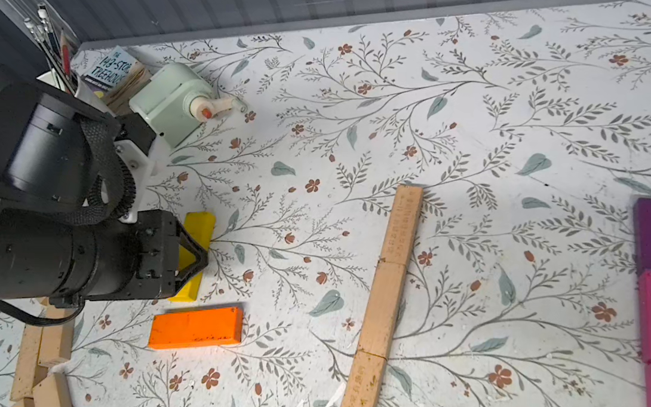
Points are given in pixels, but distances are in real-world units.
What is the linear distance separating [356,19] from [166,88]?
0.863 feet

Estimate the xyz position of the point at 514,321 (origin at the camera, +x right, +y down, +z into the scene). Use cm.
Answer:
(15.0, 8.8, 30.9)

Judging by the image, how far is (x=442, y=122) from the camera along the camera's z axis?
429mm

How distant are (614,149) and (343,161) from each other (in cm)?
25.8

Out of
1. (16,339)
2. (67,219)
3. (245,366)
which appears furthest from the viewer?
(16,339)

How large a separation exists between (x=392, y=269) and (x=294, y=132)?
21.3 cm

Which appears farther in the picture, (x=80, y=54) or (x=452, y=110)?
(x=80, y=54)

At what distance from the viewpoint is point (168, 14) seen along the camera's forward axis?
662 mm

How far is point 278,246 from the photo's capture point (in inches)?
16.21

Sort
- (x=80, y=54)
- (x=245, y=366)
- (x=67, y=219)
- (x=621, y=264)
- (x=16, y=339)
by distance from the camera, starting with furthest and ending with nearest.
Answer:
(x=80, y=54) → (x=16, y=339) → (x=245, y=366) → (x=621, y=264) → (x=67, y=219)

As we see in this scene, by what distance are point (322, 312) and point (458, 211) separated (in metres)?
0.15

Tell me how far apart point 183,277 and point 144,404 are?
122 millimetres

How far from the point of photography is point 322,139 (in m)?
0.47

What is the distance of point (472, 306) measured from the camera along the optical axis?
0.33 m

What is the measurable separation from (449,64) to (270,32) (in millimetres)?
273

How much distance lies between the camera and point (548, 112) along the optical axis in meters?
0.40

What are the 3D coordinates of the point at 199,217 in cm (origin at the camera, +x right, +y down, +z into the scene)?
(-13.8, 1.5, 44.8)

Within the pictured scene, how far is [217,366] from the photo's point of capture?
36.6 centimetres

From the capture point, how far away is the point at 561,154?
14.50 inches

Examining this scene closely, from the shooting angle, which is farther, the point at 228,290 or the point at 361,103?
the point at 361,103

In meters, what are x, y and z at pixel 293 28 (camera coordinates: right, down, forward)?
(-0.045, -0.232, 0.588)

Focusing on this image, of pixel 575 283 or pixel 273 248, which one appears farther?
pixel 273 248

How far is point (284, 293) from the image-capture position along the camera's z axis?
383mm
